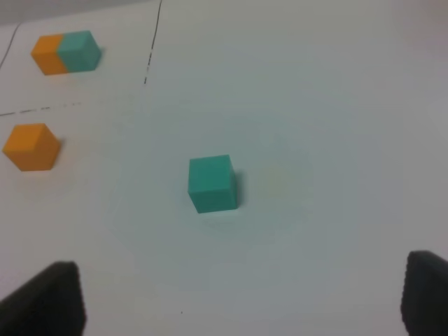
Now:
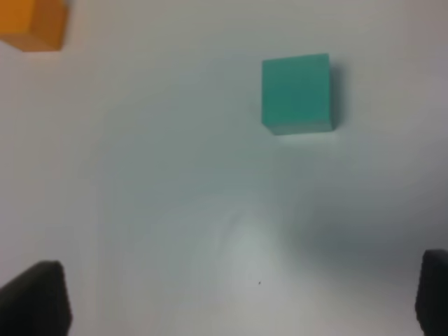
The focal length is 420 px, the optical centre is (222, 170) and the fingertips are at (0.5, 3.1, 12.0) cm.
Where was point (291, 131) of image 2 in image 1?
[208, 207]
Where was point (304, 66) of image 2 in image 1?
[215, 161]
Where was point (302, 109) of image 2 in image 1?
[214, 183]
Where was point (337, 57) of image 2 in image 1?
[238, 167]
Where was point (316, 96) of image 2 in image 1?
[222, 175]
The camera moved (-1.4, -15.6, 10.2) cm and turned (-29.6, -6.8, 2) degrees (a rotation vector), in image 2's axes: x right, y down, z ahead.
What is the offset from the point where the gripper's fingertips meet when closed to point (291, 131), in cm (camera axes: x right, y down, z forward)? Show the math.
Same point in image 1: (208, 207)
Lens distortion: small
Corrected for the turn = (208, 207) rotated by (29.6, 6.8, -2) degrees = (257, -23)
Shift in y = -23 − 131 = -154 px
Pixels from centre = -23 − 170 = -193 px
Depth = (focal length × move down − pixels from centre × move ahead) / shift = (420 × (-15.6) − (-193) × 10.2) / (-154) = (-6552 − (-1968.6)) / (-154) = -4583.4 / (-154) = 29.8 cm
Right of the camera = (x − centre x) × depth / focal length = (291 − 222) × 29.8 / 420 = 4.9 cm
Down from the camera = (y − centre y) × depth / focal length = (131 − 170) × 29.8 / 420 = -2.8 cm
From the fingertips = (right, down, depth) − fingertips = (4.9, -2.8, 29.8) − (0.5, 3.1, 12.0) = (4.4, -5.9, 17.8) cm
Between the fingers? no
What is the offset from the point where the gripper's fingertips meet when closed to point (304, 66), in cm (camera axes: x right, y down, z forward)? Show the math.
Same point in image 1: (215, 161)
Lens distortion: small
Corrected for the turn = (215, 161) rotated by (29.6, 6.8, -2) degrees = (265, -82)
Shift in y = -82 − 66 = -148 px
Pixels from centre = -82 − 170 = -252 px
Depth = (focal length × move down − pixels from centre × move ahead) / shift = (420 × (-15.6) − (-252) × 10.2) / (-148) = (-6552 − (-2570.4)) / (-148) = -3981.6 / (-148) = 26.9 cm
Right of the camera = (x − centre x) × depth / focal length = (304 − 222) × 26.9 / 420 = 5.3 cm
Down from the camera = (y − centre y) × depth / focal length = (66 − 170) × 26.9 / 420 = -6.7 cm
From the fingertips = (right, down, depth) − fingertips = (5.3, -6.7, 26.9) − (0.5, 3.1, 12.0) = (4.8, -9.8, 14.9) cm
Between the fingers? no
